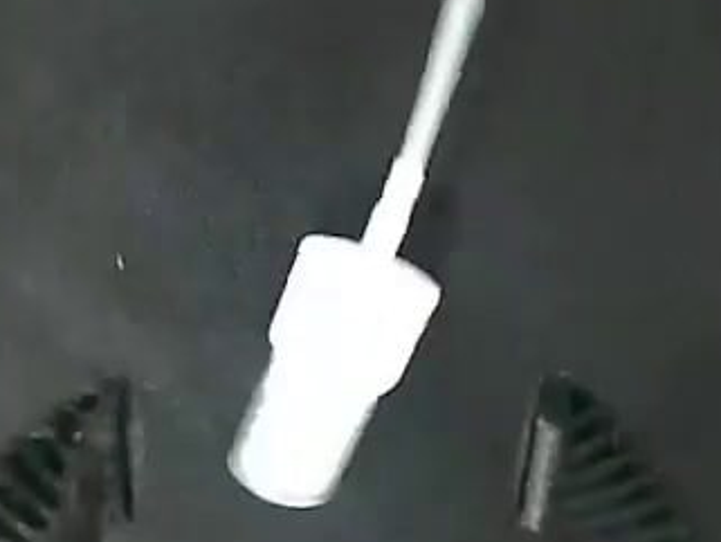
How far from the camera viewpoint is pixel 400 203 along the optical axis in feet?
0.56

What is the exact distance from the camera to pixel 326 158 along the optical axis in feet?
0.55

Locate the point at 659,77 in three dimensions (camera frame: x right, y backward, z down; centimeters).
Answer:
(4.7, -17.0, -3.1)

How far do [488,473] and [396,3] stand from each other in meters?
0.08

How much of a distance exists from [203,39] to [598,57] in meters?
0.06

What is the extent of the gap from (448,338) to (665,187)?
0.140 feet

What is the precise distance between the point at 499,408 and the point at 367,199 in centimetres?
4.5

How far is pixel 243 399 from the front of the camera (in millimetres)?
178

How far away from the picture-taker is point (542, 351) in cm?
18.1

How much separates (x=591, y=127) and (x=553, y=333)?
0.116 ft

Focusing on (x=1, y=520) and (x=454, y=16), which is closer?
(x=1, y=520)

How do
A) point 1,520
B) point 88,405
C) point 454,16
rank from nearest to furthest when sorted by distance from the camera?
point 1,520 → point 88,405 → point 454,16

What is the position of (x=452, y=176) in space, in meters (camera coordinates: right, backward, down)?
(0.015, -0.171, -0.016)

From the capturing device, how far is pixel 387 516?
187mm

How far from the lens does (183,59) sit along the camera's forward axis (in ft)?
0.53

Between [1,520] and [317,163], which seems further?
[317,163]

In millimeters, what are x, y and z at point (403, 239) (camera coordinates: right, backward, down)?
(7, -173, -5)

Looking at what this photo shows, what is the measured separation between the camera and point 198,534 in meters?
0.18

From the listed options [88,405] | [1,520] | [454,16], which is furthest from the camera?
[454,16]

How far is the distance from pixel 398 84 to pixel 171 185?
4.0 centimetres

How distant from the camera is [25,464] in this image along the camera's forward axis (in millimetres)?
109

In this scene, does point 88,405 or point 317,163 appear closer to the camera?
point 88,405

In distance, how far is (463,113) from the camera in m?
0.17
